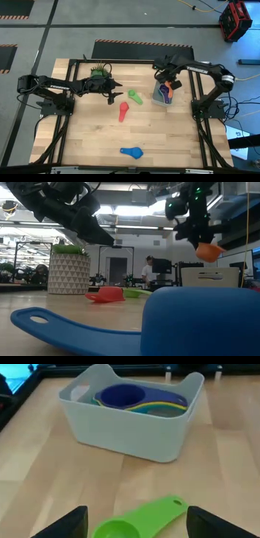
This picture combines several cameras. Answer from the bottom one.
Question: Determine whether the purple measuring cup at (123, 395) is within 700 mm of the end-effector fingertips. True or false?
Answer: True

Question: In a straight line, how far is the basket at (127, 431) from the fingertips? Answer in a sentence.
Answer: From the end effector fingertips to the basket at (127, 431) it is 23.0 cm.

